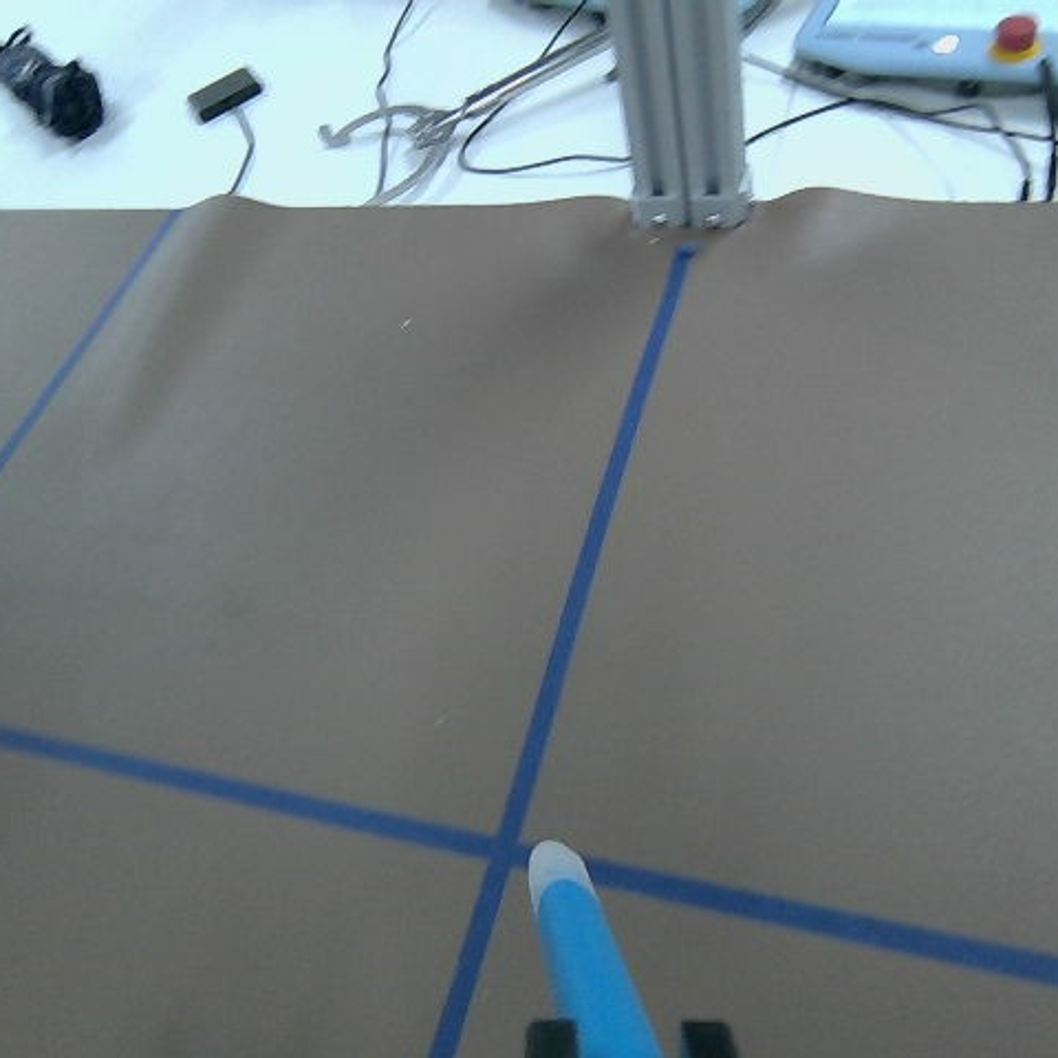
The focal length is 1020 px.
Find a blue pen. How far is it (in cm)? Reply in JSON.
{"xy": [591, 981], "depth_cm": 17.6}
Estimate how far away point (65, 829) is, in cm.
47.5
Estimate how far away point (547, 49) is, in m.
0.972
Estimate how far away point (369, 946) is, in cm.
41.0
